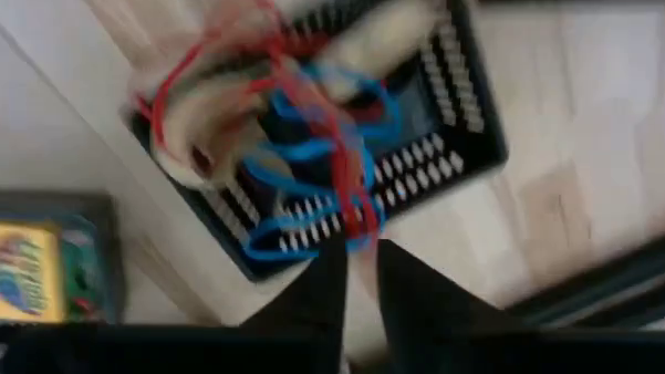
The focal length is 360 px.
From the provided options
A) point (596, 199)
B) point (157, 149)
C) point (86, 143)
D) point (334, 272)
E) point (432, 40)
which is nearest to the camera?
point (334, 272)

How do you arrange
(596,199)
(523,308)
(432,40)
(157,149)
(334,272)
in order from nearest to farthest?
(334,272) < (157,149) < (432,40) < (596,199) < (523,308)

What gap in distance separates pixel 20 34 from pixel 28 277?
0.135m

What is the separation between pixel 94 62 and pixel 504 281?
1.068 feet

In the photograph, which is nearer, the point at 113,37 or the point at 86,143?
the point at 113,37

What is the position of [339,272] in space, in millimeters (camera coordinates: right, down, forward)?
(1, 19, 81)

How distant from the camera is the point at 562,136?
0.809ft

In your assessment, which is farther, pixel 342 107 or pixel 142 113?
pixel 342 107

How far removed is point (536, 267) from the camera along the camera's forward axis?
11.57 inches

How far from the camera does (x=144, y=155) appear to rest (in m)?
0.218

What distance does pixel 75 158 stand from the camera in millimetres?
214

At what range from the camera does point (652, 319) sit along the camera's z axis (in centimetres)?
31.0

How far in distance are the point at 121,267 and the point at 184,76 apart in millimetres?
158

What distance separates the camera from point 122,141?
8.39 inches

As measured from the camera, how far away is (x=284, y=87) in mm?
178

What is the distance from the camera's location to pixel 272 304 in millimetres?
66

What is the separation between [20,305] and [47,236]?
0.057m

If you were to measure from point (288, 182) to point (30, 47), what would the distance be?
0.153 m

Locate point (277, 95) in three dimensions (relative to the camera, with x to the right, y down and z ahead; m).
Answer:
(-0.028, -0.046, 0.180)

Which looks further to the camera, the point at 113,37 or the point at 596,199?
the point at 596,199

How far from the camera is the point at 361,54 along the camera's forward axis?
176 millimetres

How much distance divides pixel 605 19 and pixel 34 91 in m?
0.333

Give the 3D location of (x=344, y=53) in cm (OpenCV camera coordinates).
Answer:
(0.6, -6.6, 17.9)
